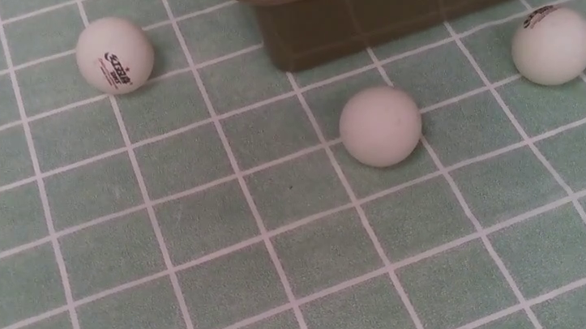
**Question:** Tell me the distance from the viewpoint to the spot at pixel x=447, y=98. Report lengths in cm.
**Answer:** about 39.5 centimeters

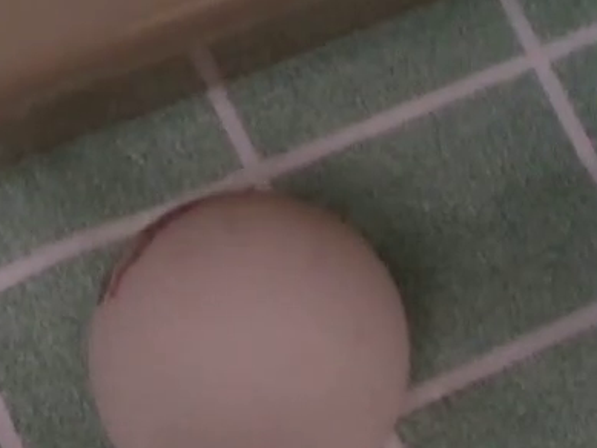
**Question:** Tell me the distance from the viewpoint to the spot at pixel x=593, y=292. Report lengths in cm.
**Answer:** about 20.2 centimeters

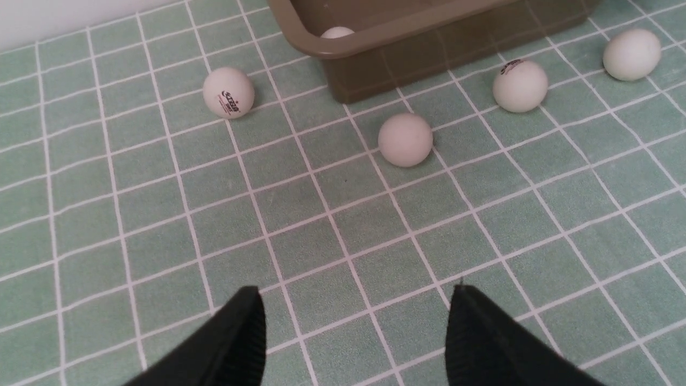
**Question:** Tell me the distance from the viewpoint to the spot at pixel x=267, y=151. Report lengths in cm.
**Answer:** about 38.5 centimeters

